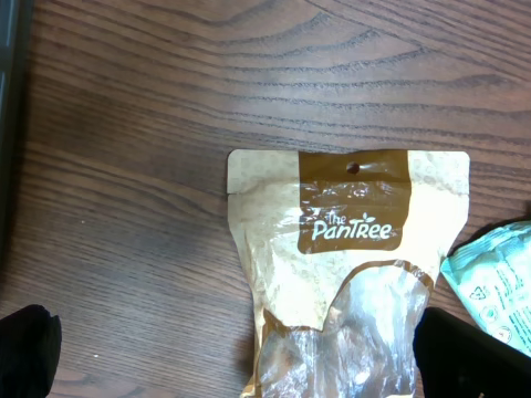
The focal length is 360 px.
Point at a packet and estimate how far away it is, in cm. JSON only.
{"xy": [347, 220], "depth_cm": 21.7}
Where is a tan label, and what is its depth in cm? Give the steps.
Position in the image: (354, 184)
Opposite edges: (352, 153), (355, 248)
Apparent size = √((355 - 352)² + (248 - 153)²) = 95 px
Real size ≈ 5.9 cm
Distance = focal length × real size / apparent size = 360 × 5.9 / 95 = 22.4 cm
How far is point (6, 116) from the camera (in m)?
0.184
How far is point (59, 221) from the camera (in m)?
0.235
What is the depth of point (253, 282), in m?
0.230
